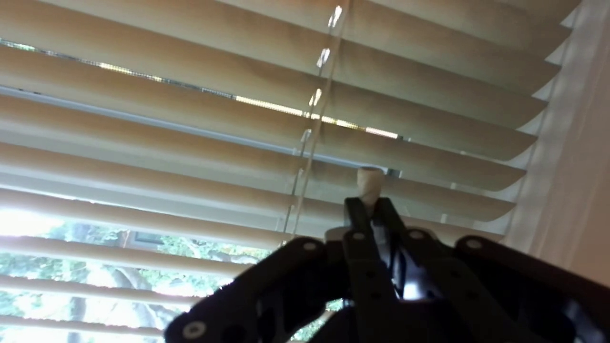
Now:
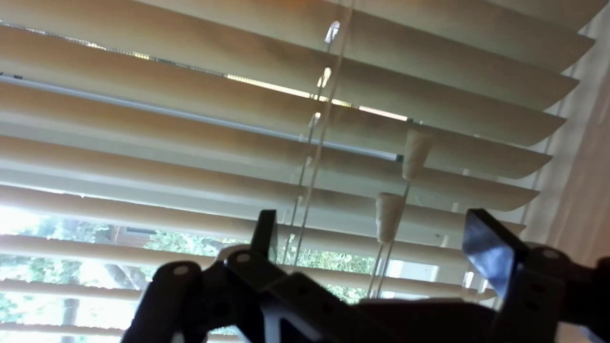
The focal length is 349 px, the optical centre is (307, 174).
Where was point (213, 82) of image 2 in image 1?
[214, 100]
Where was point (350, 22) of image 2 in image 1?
[338, 50]
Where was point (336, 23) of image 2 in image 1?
[327, 50]
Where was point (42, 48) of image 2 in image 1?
[62, 69]
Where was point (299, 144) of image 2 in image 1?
[292, 157]
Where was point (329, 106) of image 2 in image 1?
[319, 123]
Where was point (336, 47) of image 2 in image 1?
[326, 71]
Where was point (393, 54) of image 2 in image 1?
[379, 76]
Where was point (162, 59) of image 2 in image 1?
[173, 81]
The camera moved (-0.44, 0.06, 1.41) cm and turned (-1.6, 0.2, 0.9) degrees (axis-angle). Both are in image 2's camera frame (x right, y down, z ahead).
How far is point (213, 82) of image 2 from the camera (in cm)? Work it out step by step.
Match in image 1: (214, 100)
Lens distortion: small
Without the rotation = (214, 100) rotated by (1.6, -0.2, -0.9) degrees = (211, 91)
Parallax in y = 91 - 82 = 9 px, too small to triangulate
Depth: about 15.0 cm
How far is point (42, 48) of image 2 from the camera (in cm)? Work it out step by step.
Match in image 1: (62, 69)
Lens distortion: small
Without the rotation = (62, 69) rotated by (1.6, -0.2, -0.9) degrees = (56, 62)
Parallax in x = 56 - 42 = 14 px
Pixels from centre = 56 - 307 = -251 px
Depth = (focal length * move right - pixels from centre * move ahead) / parallax = (349 * (-0.44) - (-251) * 1.41) / 14 = (-153.56 - (-353.91)) / 14 = 200.35 / 14 = 14.3 cm
